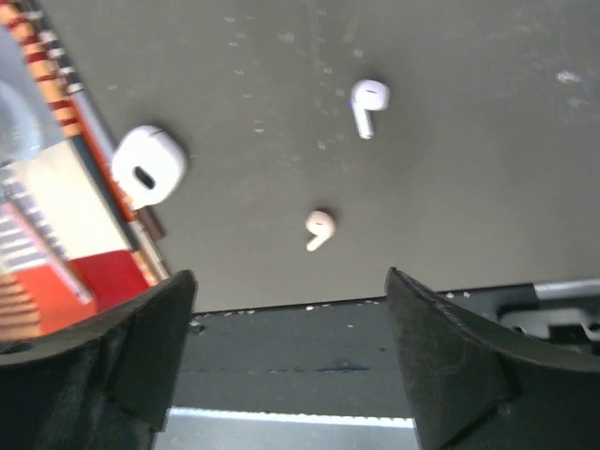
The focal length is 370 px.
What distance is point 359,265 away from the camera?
10.06 inches

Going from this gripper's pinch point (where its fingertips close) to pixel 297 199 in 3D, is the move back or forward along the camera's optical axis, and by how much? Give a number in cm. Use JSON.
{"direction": "forward", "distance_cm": 9.8}

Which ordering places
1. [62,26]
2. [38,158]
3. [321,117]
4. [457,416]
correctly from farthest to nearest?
[38,158], [62,26], [321,117], [457,416]

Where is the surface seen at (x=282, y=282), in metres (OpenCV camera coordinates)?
(-0.013, 0.042, 0.283)

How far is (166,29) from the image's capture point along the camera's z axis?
0.732 feet

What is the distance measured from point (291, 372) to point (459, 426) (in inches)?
9.82

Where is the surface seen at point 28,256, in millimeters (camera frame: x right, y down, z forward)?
(-272, 28, 364)

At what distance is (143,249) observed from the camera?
302 mm

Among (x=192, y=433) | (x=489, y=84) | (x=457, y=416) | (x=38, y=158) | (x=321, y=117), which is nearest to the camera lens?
(x=457, y=416)

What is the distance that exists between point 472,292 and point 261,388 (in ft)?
0.686

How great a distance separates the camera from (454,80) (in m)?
0.189

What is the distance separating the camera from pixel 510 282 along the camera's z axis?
0.748 ft

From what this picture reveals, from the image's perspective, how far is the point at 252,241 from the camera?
27.4 cm

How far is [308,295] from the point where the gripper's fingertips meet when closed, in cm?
13.6

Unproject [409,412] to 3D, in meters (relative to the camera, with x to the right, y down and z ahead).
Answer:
(0.089, 0.150, 0.297)

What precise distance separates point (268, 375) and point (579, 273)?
249mm

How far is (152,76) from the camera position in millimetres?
240

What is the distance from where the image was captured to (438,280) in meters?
0.242

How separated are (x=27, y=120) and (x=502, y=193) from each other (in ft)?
1.104

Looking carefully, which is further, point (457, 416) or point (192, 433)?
point (192, 433)

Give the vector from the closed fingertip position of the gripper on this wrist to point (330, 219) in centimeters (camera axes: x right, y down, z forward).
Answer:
(2.4, -2.5, 9.1)

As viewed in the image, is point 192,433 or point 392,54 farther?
point 192,433

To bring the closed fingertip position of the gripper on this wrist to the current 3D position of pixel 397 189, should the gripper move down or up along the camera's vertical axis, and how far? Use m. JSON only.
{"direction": "up", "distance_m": 0.043}

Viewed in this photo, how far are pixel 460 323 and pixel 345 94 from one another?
0.507 feet

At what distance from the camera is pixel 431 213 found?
22.4 centimetres

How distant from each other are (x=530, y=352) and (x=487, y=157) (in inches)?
6.02

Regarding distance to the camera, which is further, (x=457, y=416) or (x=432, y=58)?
(x=432, y=58)
